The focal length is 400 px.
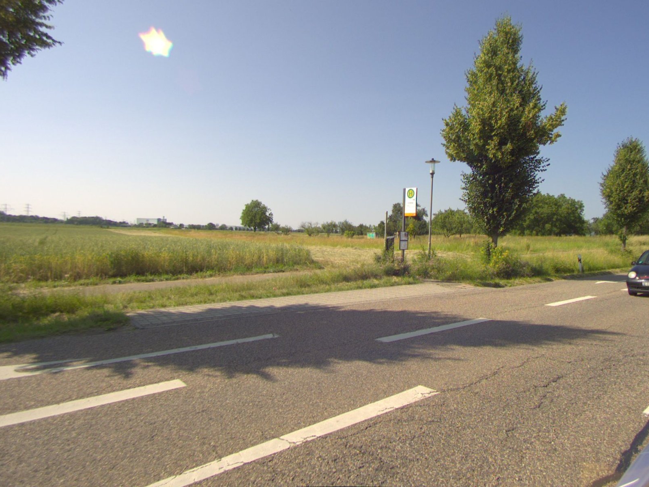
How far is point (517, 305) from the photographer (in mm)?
9524

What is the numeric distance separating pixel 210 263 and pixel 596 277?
17.3 m

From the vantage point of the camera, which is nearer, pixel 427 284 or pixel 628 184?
pixel 427 284

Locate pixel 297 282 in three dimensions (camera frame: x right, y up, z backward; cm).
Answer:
(-84, -117, -1263)

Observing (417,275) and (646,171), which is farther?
(646,171)

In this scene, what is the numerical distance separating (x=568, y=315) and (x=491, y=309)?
1.53 meters

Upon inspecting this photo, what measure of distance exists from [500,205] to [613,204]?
20.0 m

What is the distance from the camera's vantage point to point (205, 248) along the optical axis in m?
17.7

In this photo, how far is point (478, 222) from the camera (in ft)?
62.3

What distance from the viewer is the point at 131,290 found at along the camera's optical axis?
11351mm

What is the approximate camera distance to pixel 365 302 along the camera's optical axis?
10339 mm

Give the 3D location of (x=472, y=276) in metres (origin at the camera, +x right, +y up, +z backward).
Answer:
(6.15, -1.31, -16.46)

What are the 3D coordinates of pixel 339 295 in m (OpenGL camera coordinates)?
(0.42, -1.38, -11.09)

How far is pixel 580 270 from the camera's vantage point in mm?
20525

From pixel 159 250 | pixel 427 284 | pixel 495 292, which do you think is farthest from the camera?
pixel 159 250

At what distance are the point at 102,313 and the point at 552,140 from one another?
17112mm

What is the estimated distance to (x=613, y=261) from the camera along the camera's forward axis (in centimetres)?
2734

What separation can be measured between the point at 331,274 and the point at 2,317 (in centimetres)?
838

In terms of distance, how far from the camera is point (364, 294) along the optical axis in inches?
450

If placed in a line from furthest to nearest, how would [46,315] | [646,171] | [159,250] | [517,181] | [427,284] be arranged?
[646,171]
[517,181]
[159,250]
[427,284]
[46,315]

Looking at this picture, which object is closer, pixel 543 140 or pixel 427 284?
pixel 427 284

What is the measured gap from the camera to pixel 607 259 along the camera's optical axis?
26.9m

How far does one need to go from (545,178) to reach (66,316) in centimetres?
1820
